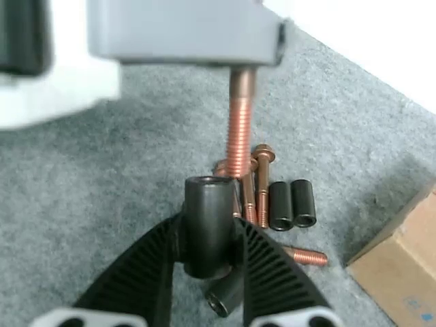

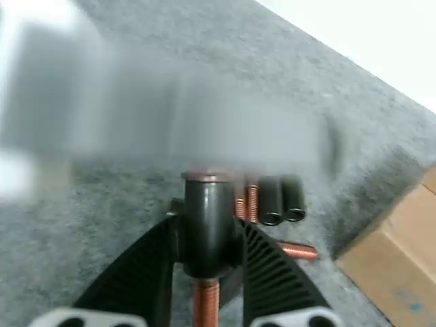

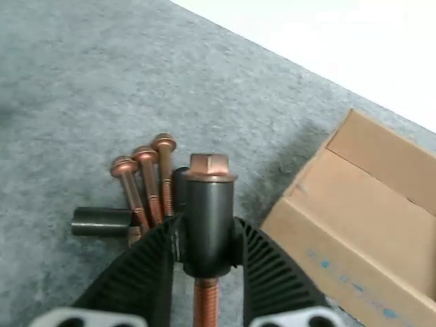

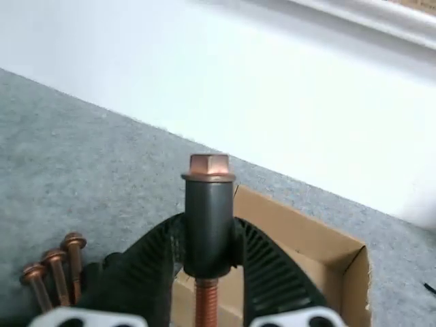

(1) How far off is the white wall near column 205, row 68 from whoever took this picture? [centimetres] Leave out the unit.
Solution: 42.4
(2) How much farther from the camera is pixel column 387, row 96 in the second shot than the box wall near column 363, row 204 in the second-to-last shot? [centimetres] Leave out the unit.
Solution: 10.8
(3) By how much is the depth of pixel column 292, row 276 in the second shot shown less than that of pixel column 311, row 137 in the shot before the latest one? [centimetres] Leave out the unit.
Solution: 22.1
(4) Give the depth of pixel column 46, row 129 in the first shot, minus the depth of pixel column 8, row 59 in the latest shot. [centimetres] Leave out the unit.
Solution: -28.4
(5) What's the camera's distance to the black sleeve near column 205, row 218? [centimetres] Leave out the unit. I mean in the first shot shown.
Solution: 11.0
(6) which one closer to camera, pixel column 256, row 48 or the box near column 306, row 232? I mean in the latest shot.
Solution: box near column 306, row 232
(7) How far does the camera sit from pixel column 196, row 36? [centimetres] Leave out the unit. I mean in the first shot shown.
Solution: 6.5
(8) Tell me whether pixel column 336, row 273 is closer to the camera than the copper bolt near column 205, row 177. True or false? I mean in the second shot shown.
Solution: False
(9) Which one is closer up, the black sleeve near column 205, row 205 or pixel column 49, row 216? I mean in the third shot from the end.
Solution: black sleeve near column 205, row 205
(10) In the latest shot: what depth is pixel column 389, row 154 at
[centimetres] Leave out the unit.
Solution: 42.1
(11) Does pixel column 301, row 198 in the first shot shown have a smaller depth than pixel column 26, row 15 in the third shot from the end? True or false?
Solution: True
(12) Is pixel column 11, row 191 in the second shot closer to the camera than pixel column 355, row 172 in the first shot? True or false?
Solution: True
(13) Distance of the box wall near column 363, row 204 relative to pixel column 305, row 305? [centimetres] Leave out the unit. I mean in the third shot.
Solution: 20.9
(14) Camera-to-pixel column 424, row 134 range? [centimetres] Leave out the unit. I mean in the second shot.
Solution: 33.9
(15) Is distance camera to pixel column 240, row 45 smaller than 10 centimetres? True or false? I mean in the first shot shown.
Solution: True
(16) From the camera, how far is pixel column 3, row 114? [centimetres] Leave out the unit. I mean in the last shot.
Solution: 42.6
